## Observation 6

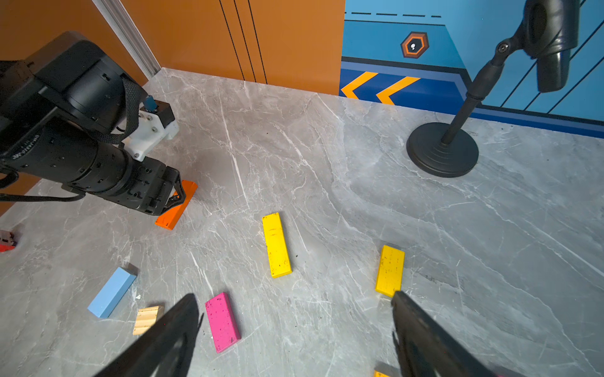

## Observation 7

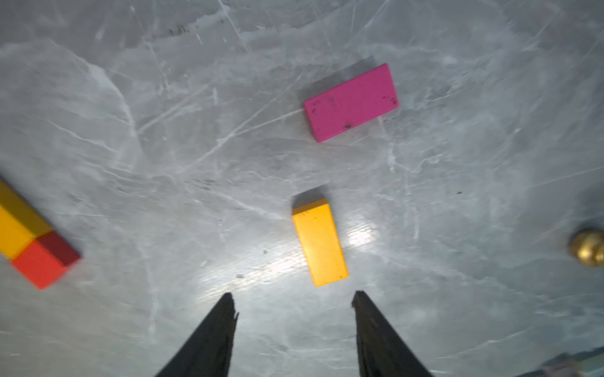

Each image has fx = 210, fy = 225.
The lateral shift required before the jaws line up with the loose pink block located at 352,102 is four centimetres right.
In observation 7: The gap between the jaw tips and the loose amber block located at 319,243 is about seven centimetres.
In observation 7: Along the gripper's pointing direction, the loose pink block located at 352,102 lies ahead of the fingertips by nine centimetres.
